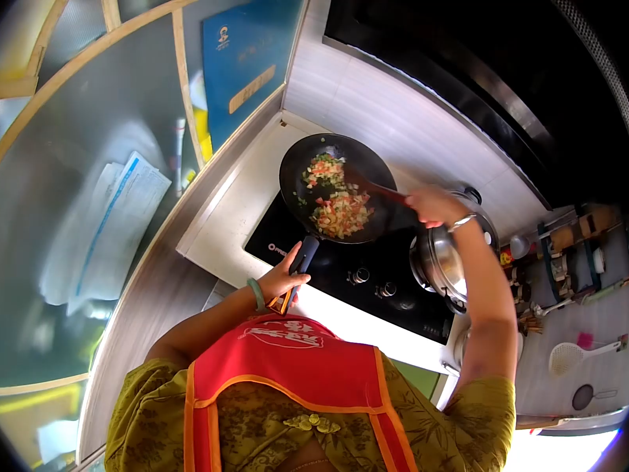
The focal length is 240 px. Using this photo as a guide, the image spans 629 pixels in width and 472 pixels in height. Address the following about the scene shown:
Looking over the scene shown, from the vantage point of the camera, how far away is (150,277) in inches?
18.57

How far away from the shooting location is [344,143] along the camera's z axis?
2.312ft

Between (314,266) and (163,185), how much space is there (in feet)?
2.236

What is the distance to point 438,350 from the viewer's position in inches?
28.28

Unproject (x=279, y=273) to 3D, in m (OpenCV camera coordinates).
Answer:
(-0.067, 0.072, 0.455)

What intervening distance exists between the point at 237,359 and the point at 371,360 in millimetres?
159

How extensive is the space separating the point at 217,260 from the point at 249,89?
0.463m

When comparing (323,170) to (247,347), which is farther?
(323,170)

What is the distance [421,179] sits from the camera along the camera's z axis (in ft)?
2.818

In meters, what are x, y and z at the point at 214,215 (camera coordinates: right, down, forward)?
(-0.292, -0.058, 0.663)

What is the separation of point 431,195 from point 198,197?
531mm

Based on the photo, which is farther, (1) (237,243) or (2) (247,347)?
(1) (237,243)

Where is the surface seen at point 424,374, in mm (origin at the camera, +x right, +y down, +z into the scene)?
(513, 653, 912)

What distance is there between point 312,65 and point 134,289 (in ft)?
2.536

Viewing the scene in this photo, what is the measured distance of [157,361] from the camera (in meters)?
0.231

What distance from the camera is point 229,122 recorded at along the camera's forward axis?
64.3 centimetres

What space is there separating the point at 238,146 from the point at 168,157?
0.289m

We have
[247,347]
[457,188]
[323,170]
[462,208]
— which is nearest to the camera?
[247,347]

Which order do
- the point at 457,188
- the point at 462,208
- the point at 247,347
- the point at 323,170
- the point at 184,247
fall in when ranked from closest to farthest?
the point at 247,347 < the point at 462,208 < the point at 184,247 < the point at 323,170 < the point at 457,188

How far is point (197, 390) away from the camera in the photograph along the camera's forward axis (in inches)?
6.66

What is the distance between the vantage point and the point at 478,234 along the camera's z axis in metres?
0.314

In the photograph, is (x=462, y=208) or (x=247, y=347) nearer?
(x=247, y=347)

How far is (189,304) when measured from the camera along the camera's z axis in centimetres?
87.6
